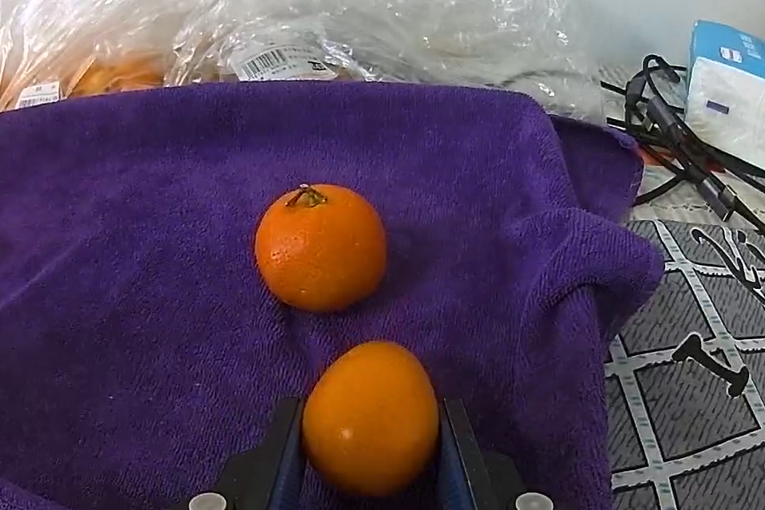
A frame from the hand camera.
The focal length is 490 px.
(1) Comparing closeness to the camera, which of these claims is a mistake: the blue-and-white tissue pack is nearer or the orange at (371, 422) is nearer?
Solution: the blue-and-white tissue pack is nearer
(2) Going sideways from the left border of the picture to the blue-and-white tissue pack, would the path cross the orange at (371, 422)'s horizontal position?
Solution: yes
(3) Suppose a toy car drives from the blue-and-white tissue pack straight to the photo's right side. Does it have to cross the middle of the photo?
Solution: no
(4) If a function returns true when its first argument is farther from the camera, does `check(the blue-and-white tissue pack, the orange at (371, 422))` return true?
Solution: yes
